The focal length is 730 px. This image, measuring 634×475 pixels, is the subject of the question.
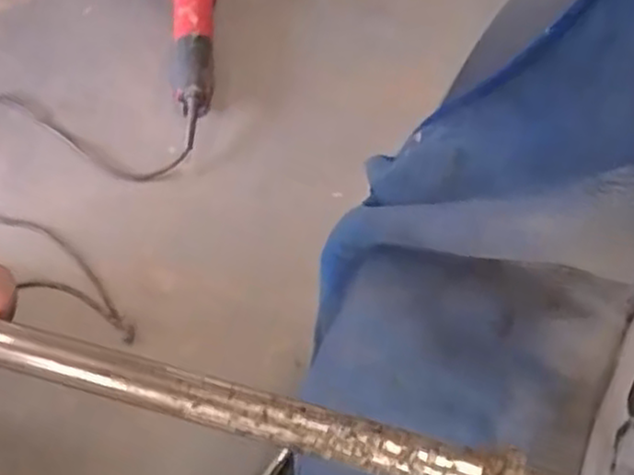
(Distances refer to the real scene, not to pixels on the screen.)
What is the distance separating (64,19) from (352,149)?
48.5 cm

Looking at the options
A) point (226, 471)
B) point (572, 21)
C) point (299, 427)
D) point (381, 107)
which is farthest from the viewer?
point (381, 107)

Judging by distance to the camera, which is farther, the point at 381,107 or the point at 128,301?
the point at 381,107

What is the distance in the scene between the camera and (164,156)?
1.030 metres

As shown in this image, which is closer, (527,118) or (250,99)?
(527,118)

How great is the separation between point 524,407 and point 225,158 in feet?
2.718

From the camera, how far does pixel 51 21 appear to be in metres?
1.099

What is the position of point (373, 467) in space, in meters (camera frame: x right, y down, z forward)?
(0.016, 0.065, 0.205)

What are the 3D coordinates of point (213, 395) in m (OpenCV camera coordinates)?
(-0.030, 0.046, 0.211)

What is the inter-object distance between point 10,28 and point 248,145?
16.68 inches

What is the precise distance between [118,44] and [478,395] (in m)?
0.946

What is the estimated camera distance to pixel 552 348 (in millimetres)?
250

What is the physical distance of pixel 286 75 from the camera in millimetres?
1074

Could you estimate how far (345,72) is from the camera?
108.3 centimetres

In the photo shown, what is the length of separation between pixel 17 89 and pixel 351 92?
0.491 metres

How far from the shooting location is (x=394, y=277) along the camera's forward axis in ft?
1.054

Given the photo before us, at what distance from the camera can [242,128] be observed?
1051 millimetres

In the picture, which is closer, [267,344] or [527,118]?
[527,118]

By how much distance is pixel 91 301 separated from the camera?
94.6 cm

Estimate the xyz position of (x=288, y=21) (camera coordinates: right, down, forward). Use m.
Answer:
(-0.044, -0.324, 1.116)

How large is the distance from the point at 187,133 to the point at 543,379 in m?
0.855

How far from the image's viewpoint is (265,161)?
3.385ft

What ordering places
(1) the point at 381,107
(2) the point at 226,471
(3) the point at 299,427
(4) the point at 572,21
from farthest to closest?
(1) the point at 381,107 > (2) the point at 226,471 > (4) the point at 572,21 > (3) the point at 299,427
